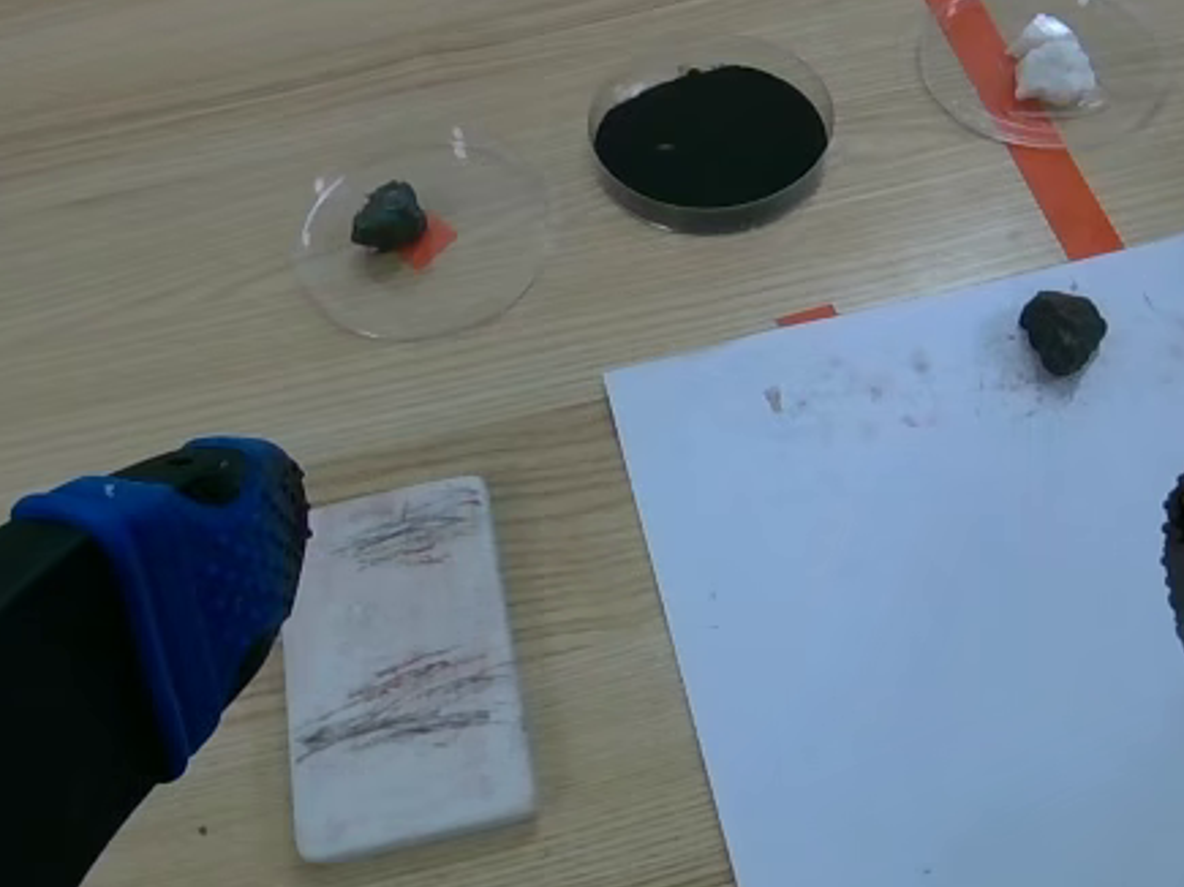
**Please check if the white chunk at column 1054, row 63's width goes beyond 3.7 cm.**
No

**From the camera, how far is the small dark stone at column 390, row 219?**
36.2 cm, roughly.

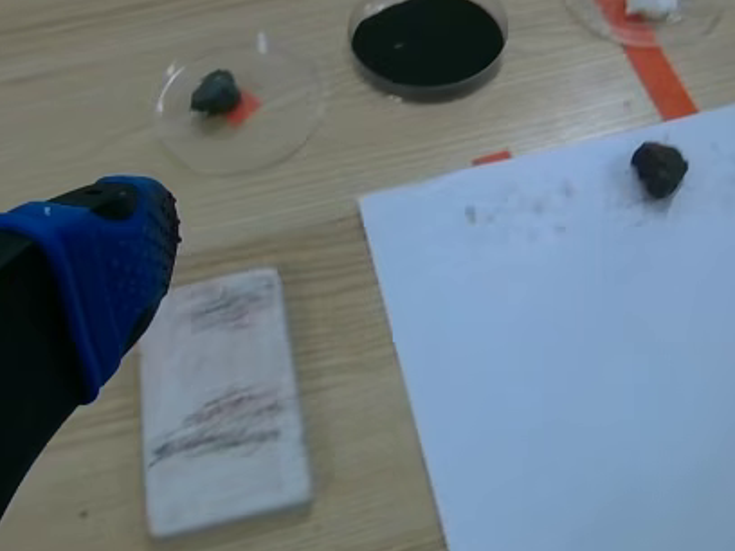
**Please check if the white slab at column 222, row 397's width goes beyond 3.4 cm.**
Yes

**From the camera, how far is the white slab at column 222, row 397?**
28.2 cm, roughly.

